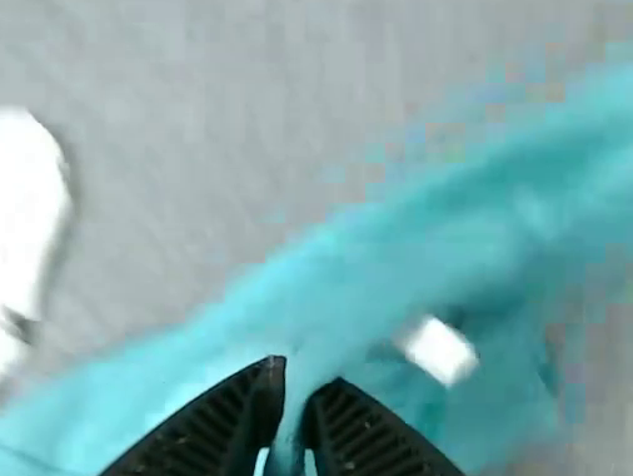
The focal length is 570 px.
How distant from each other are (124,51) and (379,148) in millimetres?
156

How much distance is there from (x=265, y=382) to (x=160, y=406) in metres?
0.169

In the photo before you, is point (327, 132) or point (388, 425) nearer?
point (388, 425)

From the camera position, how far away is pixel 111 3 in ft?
1.101

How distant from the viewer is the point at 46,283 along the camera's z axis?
11.95 inches

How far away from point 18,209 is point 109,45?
0.349ft

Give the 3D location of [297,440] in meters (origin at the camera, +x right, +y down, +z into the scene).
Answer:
(-0.004, 0.042, 0.116)

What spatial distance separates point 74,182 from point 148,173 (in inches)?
1.57

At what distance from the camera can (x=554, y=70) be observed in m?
0.344

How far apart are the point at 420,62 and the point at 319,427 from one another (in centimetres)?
27.9

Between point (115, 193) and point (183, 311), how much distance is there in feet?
0.249

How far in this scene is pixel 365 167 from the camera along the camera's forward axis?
32.7cm

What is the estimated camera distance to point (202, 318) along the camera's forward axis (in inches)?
11.37

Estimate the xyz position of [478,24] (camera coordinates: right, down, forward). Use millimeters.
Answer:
(96, -127, 346)

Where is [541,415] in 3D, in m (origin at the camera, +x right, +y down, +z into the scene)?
(0.115, 0.090, 0.290)

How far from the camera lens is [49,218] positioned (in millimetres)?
307

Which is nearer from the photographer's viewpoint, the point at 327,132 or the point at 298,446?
the point at 298,446

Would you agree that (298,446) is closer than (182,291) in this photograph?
Yes

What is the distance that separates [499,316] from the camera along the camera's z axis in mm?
284

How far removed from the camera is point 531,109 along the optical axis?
33.8 cm

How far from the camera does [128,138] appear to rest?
0.322 meters
